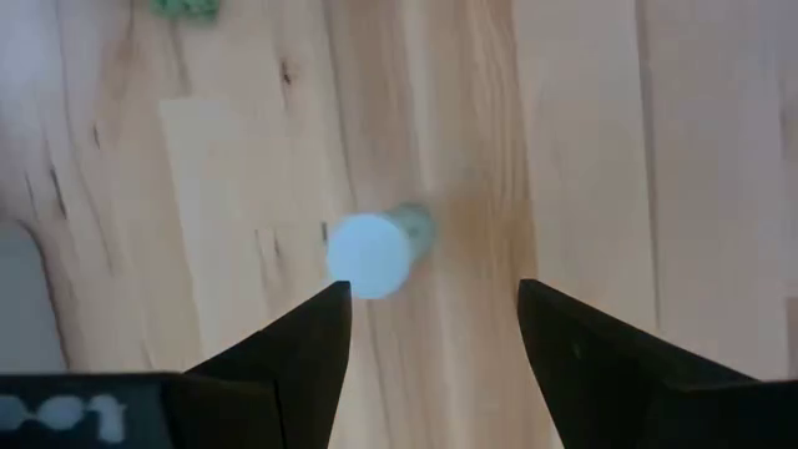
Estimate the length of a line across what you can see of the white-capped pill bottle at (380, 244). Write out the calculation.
Physical span ≈ 2.4 cm
Edges: (374, 213), (391, 293)
Apparent span = √((391 - 374)² + (293 - 213)²) = 82 px
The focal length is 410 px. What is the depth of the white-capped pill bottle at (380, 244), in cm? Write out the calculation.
Depth = focal length × physical span / apparent span = 410 × 2.4 / 82 = 12.0 cm
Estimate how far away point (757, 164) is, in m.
0.142
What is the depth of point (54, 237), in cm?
23.4
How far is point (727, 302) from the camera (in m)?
0.150
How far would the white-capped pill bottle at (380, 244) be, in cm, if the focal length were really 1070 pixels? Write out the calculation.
Depth = focal length × physical span / apparent span = 1070 × 2.4 / 82 = 31.3 cm
